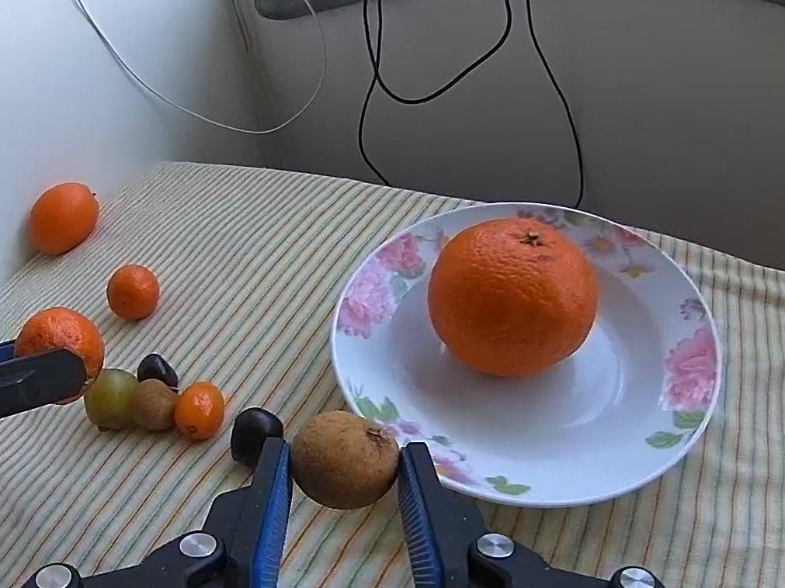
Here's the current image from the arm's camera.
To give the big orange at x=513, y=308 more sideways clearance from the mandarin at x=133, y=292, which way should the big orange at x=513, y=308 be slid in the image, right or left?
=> Right.
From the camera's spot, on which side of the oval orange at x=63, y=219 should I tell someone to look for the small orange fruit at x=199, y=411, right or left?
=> Right.
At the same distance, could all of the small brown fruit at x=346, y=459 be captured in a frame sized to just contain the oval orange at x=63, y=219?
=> Yes.
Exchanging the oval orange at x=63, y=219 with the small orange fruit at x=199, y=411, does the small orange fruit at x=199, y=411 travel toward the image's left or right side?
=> Left.
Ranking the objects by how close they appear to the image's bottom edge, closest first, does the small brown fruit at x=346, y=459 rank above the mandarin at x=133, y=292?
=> Yes.
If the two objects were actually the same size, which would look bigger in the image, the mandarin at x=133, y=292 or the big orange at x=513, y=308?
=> The big orange.
